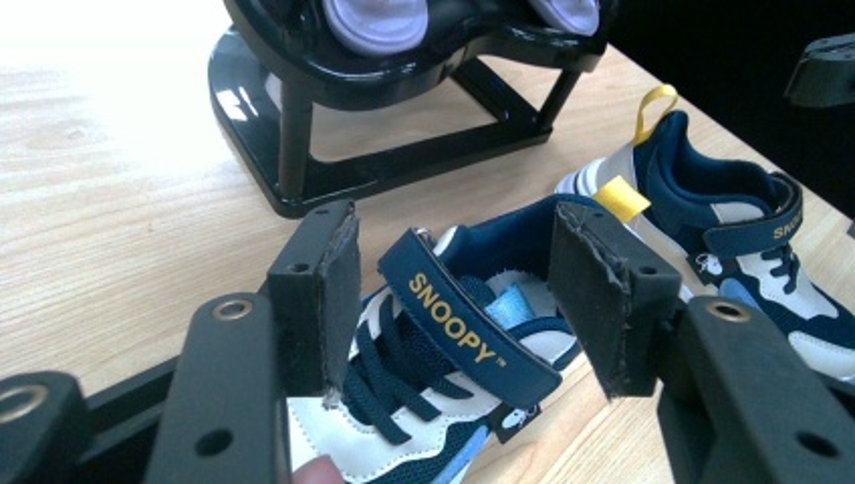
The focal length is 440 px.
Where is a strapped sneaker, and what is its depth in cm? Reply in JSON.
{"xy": [464, 347], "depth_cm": 15.3}
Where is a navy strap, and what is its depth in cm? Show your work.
Position in the image: (495, 359)
Endpoints: (388, 253), (539, 402)
Apparent size = √((539 − 388)² + (402 − 253)²) = 212 px
Real size ≈ 8.1 cm
Distance from the camera = focal length × real size ÷ apparent size = 440 × 8.1 ÷ 212 = 16.8 cm
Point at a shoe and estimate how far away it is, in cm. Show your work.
Position in the image: (378, 27)
Endpoints: (331, 28), (426, 28)
Apparent size = 426 − 331 = 95 px
Real size ≈ 4.8 cm
Distance from the camera = focal length × real size ÷ apparent size = 440 × 4.8 ÷ 95 = 22.2 cm
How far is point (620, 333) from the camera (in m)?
0.08
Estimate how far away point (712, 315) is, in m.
0.07
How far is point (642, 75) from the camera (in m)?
0.58
